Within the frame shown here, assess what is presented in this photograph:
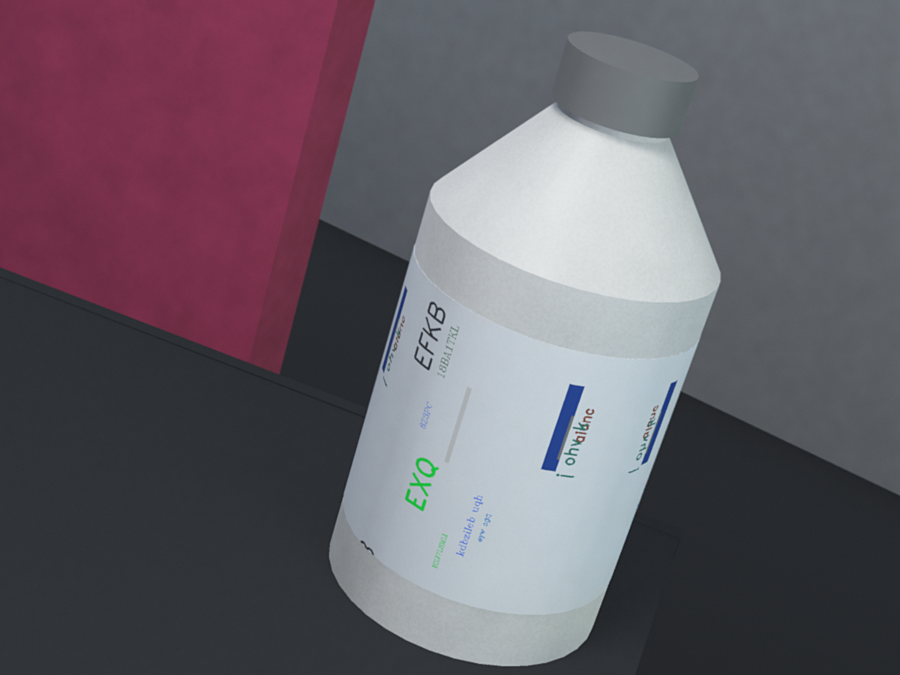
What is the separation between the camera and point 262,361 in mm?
1800

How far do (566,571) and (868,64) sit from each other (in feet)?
10.443

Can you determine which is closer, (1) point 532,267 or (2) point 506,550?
(1) point 532,267

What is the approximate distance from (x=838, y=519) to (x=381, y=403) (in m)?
3.151

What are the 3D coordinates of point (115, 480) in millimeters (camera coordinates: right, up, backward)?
(-84, -36, -419)

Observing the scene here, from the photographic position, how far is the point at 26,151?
174.7 centimetres

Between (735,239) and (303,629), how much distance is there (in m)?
3.320

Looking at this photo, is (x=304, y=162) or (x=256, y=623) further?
(x=304, y=162)

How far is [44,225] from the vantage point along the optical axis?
177.0cm

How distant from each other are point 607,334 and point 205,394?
156mm

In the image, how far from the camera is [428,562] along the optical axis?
382 millimetres

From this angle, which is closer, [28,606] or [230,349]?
[28,606]

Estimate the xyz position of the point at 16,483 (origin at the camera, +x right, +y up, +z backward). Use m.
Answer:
(-0.106, -0.036, -0.406)

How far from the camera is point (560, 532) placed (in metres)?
0.378

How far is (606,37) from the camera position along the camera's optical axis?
1.227 ft

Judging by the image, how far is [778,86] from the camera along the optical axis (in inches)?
137.70

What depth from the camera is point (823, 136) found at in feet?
11.412
